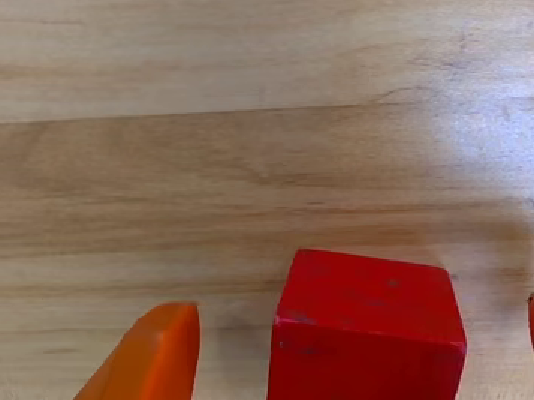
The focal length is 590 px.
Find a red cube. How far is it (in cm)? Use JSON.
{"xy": [364, 357], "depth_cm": 11.5}
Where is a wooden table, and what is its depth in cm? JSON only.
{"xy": [302, 57], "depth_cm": 13.7}
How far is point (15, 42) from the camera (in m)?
0.139
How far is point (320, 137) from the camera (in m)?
0.144
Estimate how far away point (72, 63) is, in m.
0.141
